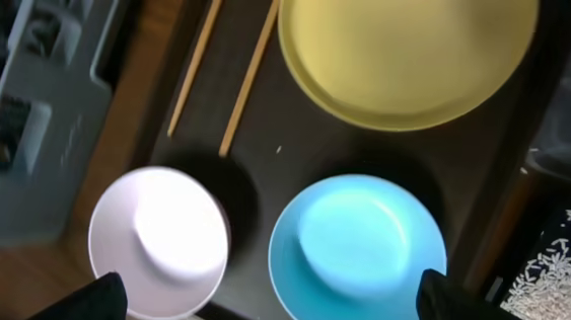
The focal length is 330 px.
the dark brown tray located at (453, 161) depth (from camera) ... 25.6 cm.
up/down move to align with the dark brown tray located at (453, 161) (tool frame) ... Down 2.1 cm.
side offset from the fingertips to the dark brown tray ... Right 14.7 cm.
